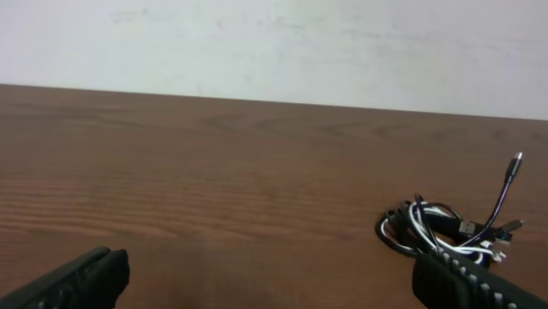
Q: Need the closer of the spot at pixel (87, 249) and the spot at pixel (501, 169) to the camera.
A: Looks like the spot at pixel (87, 249).
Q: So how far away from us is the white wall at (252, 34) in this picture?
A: About 0.542 metres.
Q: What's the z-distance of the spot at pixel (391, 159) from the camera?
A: I'd say 0.479 metres.
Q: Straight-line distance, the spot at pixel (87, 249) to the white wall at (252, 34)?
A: About 0.407 metres.
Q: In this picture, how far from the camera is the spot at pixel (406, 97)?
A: Roughly 0.627 metres from the viewpoint.
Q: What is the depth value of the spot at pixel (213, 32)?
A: It's about 0.536 metres away.
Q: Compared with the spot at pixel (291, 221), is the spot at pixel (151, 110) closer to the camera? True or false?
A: False.
